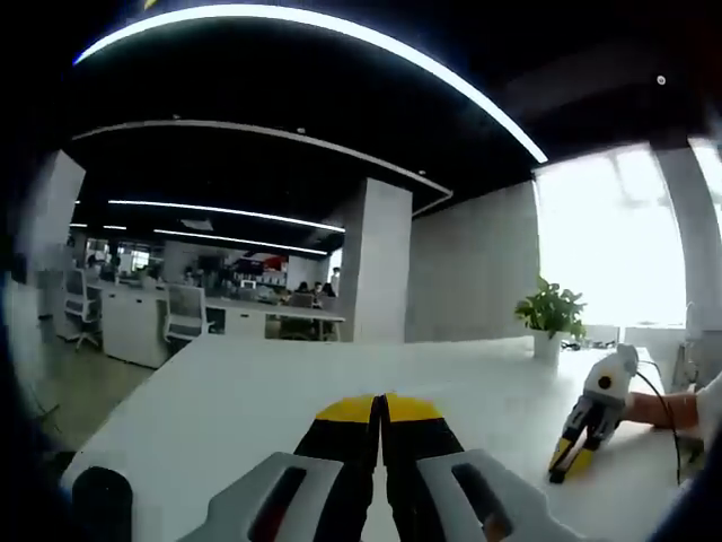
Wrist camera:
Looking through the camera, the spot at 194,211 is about 391.0 centimetres away.
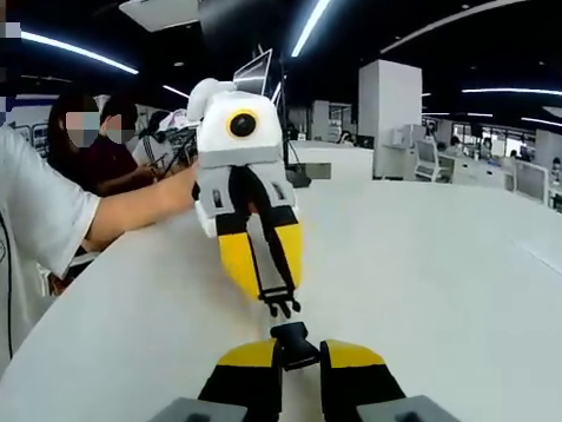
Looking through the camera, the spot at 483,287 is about 16.5 centimetres away.
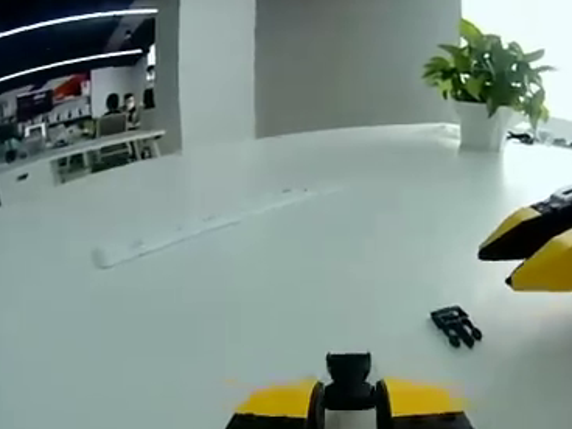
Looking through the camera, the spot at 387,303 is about 19.3 centimetres away.
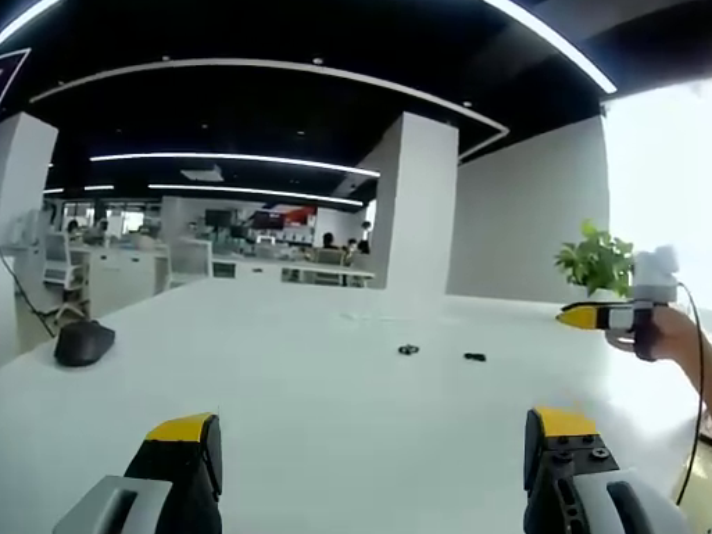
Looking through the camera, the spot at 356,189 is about 513.3 centimetres away.
